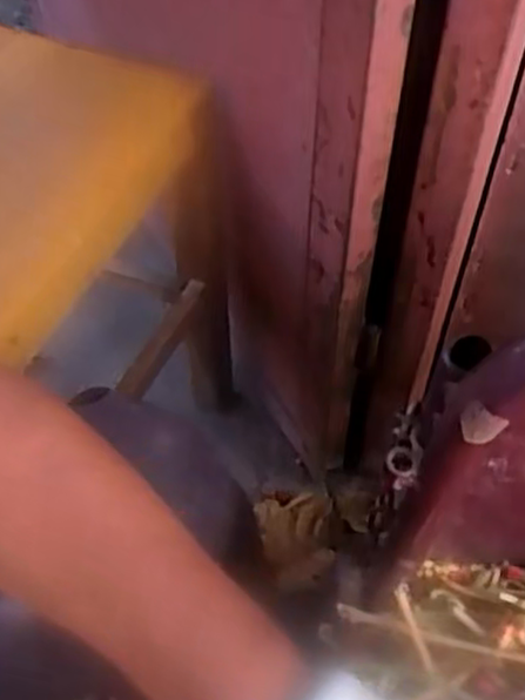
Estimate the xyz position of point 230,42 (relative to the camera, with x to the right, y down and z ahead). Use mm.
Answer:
(-23, -227, 648)

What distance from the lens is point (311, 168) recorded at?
0.621 metres

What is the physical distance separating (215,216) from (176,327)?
0.374 feet

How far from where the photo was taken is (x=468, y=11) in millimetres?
489

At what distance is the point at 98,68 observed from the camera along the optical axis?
2.267 feet

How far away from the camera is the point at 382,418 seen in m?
0.876

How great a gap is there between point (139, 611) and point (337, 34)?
38.2 cm

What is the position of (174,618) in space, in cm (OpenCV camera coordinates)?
(-2.8, 8.7, 26.1)

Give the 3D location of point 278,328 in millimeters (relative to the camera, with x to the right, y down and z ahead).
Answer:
(16, -19, 829)

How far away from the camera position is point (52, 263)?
568 mm

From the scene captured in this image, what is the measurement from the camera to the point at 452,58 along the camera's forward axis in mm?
510

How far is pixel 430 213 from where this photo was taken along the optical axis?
60.6cm

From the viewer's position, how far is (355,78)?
1.710 feet

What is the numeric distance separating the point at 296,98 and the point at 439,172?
0.114 m

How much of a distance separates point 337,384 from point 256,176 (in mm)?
201

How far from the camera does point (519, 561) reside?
38.0cm
